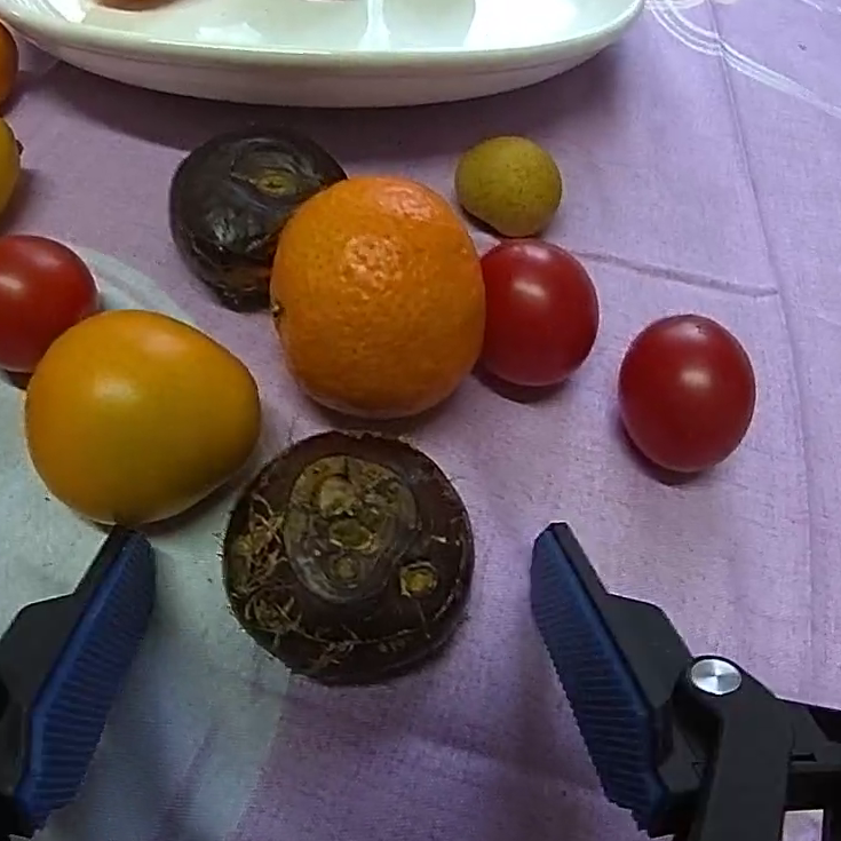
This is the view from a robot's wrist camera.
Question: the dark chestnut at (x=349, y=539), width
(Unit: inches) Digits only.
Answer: 1.6

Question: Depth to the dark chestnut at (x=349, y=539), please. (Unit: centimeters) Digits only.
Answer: 10.8

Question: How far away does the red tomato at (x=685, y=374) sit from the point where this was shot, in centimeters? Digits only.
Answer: 12.6

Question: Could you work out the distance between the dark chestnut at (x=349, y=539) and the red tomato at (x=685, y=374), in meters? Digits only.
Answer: 0.072

